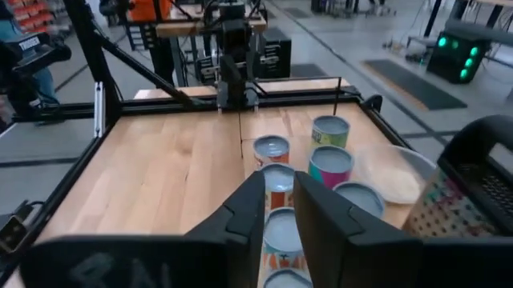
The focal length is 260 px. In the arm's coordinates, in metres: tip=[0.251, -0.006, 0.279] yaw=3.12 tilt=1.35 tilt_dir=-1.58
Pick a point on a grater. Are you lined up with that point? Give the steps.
Grater: pixel (481, 184)
Going straight down, the gripper lands: below the picture
Gap right in the picture ~ 0.210 m
Gap up in the picture ~ 0.109 m
Picture right, in the arm's axes = (cos(yaw), sin(yaw)) = (cos(3.12), sin(3.12)) = (-1.000, 0.022)
Picture up, in the arm's axes = (-sin(yaw), cos(yaw)) = (-0.022, -1.000)
Move = gap right * picture right + gap up * picture up = 0.210 * (-1.000, 0.022) + 0.109 * (-0.022, -1.000) = (-0.212, -0.104) m
New position = tip + move = (0.251, -0.006) + (-0.212, -0.104) = (0.039, -0.110) m
Distance to move = sqrt((-0.212)**2 + (-0.104)**2) = 0.236 m
Lined up (within 0.02 m)? 0.236 >= 0.02, so no
